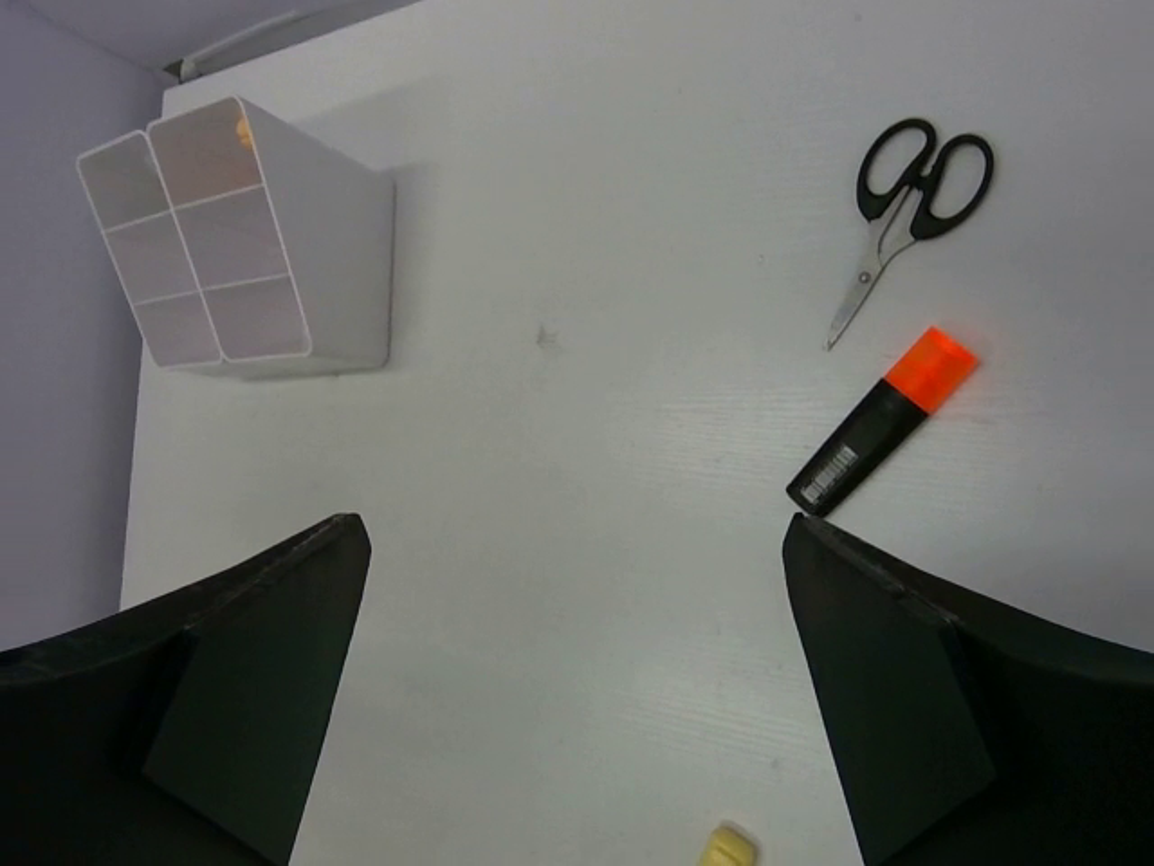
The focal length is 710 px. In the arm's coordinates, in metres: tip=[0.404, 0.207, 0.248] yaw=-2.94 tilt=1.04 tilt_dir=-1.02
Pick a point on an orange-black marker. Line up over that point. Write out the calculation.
Orange-black marker: at (920, 383)
Spot straight below the gripper: (823, 509)
Gap right in the image ≈ 0.048 m
Gap up in the image ≈ 0.059 m
Image right, in the arm's axes = (cos(yaw), sin(yaw)) = (cos(-2.94), sin(-2.94)) = (-0.980, -0.200)
Image up, in the arm's axes = (-sin(yaw), cos(yaw)) = (0.200, -0.980)
Move = gap right × image right + gap up × image up = 0.048 × (-0.980, -0.200) + 0.059 × (0.200, -0.980) = (-0.035, -0.067) m
New position = tip + move = (0.404, 0.207) + (-0.035, -0.067) = (0.369, 0.140) m
Distance to move = √((-0.035)² + (-0.067)²) = 0.076 m
Already lined up (within 0.02 m)? 0.076 ≥ 0.02, so no
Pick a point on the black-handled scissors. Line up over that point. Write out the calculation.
Black-handled scissors: at (879, 208)
Spot straight below the gripper: (823, 509)
Gap right in the image ≈ 0.032 m
Gap up in the image ≈ 0.149 m
Image right, in the arm's axes = (cos(yaw), sin(yaw)) = (cos(-2.94), sin(-2.94)) = (-0.980, -0.200)
Image up, in the arm's axes = (-sin(yaw), cos(yaw)) = (0.200, -0.980)
Move = gap right × image right + gap up × image up = 0.032 × (-0.980, -0.200) + 0.149 × (0.200, -0.980) = (-0.002, -0.152) m
New position = tip + move = (0.404, 0.207) + (-0.002, -0.152) = (0.402, 0.055) m
Distance to move = √((-0.002)² + (-0.152)²) = 0.152 m
Already lined up (within 0.02 m)? 0.152 ≥ 0.02, so no
